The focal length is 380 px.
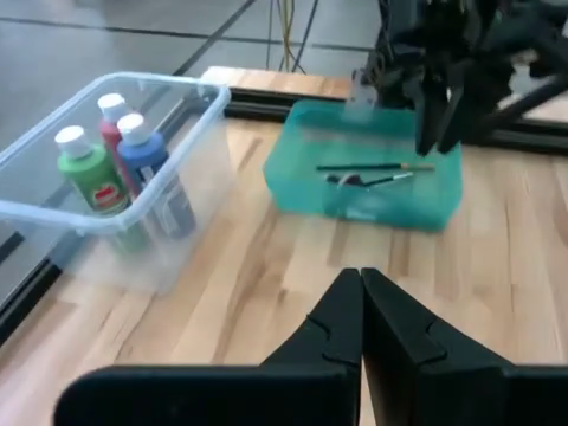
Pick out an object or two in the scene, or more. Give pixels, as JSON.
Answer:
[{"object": "clear bin", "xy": [14, 188]}]

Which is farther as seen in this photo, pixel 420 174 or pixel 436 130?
pixel 420 174

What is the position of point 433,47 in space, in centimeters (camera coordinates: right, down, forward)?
(14.3, -15.8, 35.4)

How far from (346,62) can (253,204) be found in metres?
2.383

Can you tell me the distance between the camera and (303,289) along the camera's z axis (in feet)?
1.478

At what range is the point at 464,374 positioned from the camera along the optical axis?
0.139ft

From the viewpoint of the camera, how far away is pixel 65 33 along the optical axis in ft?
10.989

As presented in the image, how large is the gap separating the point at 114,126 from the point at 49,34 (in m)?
3.623

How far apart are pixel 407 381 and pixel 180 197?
15.83 inches

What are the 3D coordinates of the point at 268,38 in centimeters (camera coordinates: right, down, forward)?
(-11.8, -135.1, 300.2)

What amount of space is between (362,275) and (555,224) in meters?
0.508

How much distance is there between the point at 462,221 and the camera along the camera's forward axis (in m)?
0.495

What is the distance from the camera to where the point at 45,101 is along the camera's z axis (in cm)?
262.3

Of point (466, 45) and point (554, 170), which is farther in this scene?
point (554, 170)

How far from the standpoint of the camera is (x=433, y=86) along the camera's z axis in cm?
37.3

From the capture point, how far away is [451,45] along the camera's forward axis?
338 millimetres

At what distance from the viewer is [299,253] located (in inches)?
19.17

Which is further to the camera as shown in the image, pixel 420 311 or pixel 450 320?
pixel 450 320
